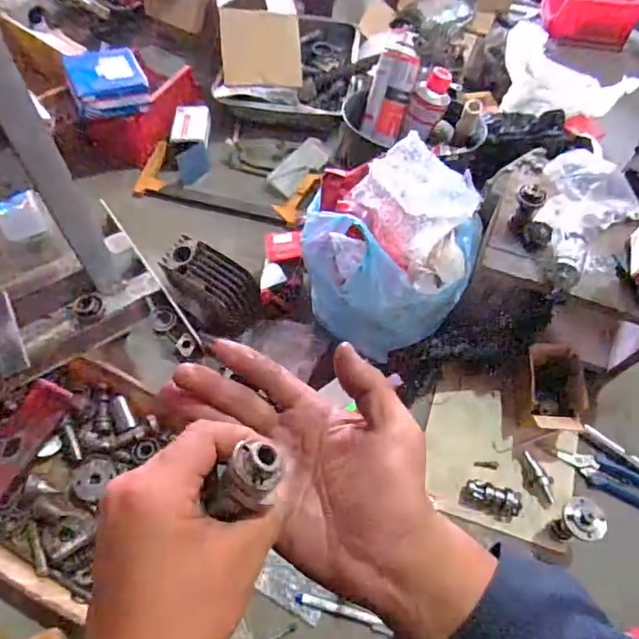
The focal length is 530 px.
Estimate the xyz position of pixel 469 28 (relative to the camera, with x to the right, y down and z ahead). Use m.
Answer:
(0.419, -0.810, 1.475)

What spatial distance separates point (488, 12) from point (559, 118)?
2.197ft

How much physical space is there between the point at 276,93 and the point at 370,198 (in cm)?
64.1

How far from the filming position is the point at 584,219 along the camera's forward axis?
2.395 feet

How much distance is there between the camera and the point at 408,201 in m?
0.64

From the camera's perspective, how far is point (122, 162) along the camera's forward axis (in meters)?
1.10

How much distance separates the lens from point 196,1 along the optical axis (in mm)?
1302

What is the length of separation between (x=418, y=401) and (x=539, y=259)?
288 mm

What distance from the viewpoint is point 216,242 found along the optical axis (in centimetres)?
111.2

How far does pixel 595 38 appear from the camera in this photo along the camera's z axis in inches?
55.54

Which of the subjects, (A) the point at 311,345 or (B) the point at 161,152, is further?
(B) the point at 161,152

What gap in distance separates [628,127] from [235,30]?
4.080 feet

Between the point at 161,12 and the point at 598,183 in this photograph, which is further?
the point at 161,12

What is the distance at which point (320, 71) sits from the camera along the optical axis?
4.066 ft

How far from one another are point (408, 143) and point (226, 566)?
51.7 centimetres

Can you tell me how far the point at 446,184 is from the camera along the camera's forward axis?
65.4 cm

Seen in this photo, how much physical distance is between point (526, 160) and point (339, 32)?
636 millimetres

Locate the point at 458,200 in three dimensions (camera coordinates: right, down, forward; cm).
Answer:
(17.4, -14.8, 65.5)

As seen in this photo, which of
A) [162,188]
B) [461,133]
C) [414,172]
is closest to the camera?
[414,172]

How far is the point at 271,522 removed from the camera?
266 mm

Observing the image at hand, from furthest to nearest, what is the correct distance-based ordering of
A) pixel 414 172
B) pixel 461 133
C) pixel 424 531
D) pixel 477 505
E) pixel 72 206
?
pixel 461 133
pixel 477 505
pixel 414 172
pixel 72 206
pixel 424 531

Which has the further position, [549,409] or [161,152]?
[161,152]

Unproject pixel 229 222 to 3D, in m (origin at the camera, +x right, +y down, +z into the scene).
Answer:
(-0.185, -0.201, 1.110)
